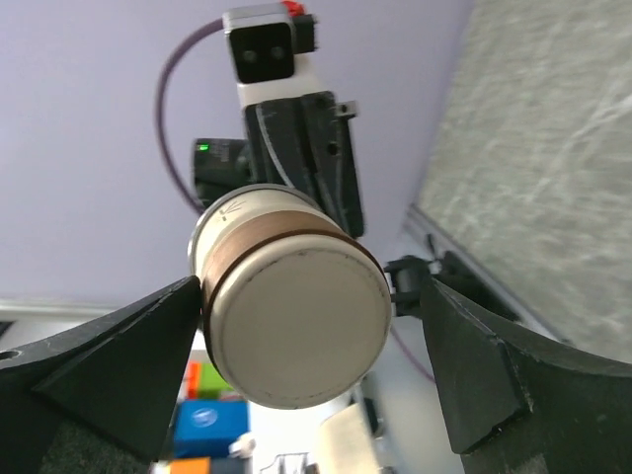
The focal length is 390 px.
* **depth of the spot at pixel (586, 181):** 17.4 inches
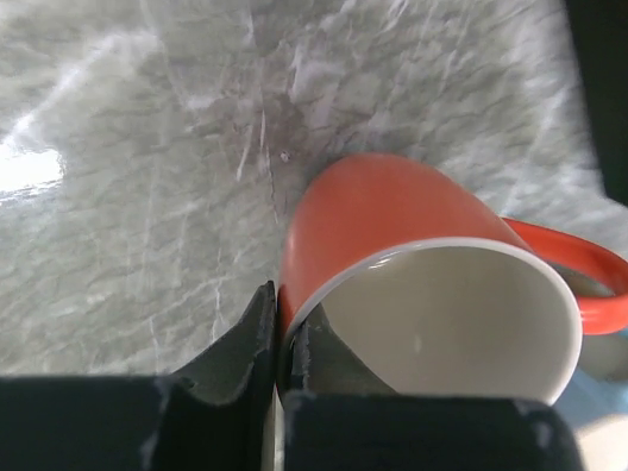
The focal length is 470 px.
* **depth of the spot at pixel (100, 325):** 8.4 inches
